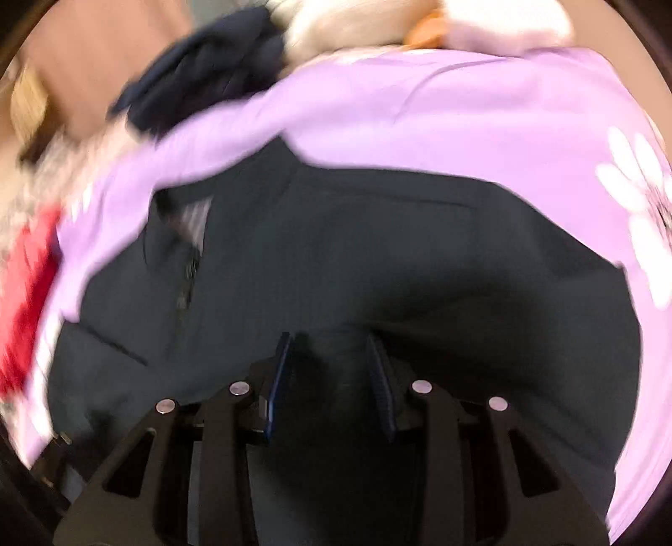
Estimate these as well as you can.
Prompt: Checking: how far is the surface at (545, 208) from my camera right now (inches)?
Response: The surface at (545, 208) sits about 5.6 inches away.

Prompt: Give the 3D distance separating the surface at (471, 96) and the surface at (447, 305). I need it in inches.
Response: Approximately 8.5 inches.

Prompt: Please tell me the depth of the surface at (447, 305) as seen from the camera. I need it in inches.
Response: Close to 5.2 inches.

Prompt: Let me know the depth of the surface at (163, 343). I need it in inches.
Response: Close to 6.7 inches.

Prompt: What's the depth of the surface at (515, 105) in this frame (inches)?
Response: Around 7.0 inches.

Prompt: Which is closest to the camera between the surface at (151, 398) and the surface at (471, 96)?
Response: The surface at (151, 398), it seems.

